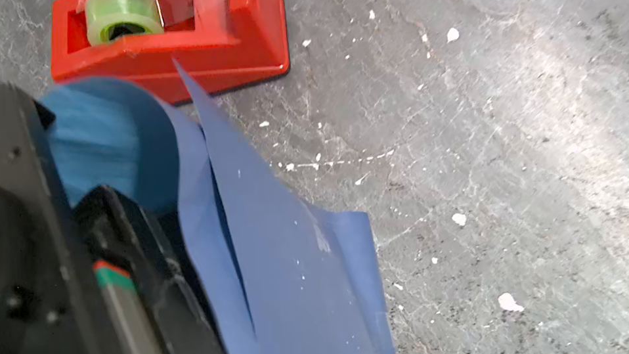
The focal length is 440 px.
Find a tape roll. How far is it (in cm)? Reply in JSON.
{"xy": [124, 10], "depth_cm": 27.2}
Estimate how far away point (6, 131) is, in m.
0.09
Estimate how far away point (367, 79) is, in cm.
29.7
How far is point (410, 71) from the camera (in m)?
0.29
